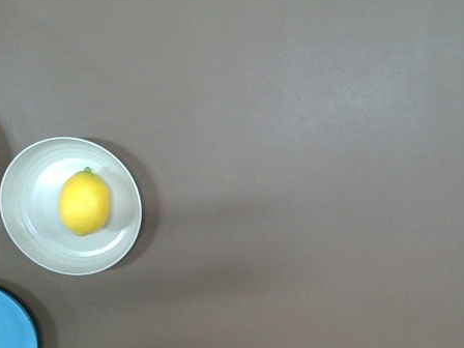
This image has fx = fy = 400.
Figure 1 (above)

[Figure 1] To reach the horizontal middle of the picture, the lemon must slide right.
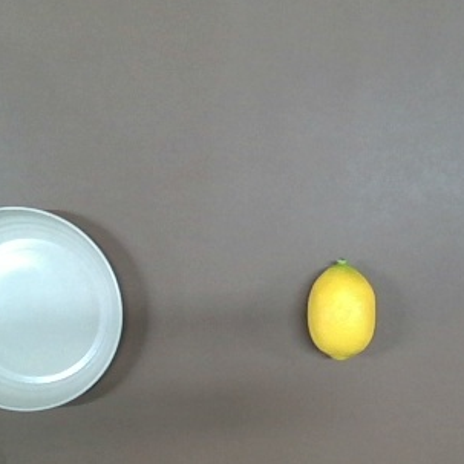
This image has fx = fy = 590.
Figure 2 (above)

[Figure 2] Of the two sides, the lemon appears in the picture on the right.
